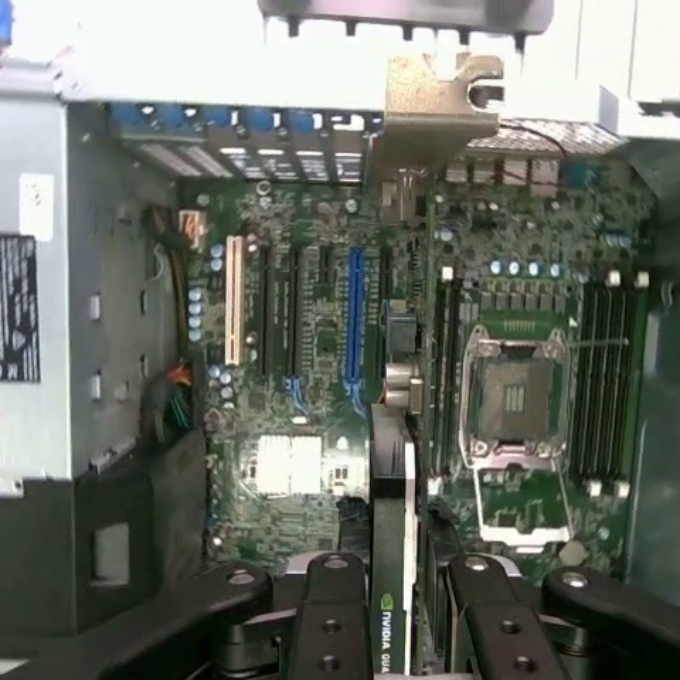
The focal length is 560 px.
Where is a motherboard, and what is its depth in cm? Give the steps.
Position in the image: (503, 296)
Edges: (206, 389), (637, 363)
Apparent size = √((637 − 206)² + (389 − 363)²) = 432 px
Physical size ≈ 30.5 cm
Depth = focal length × physical size ÷ apparent size = 560 × 30.5 ÷ 432 = 39.5 cm
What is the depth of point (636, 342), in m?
0.395
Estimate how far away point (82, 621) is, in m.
0.255
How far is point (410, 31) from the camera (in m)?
0.389
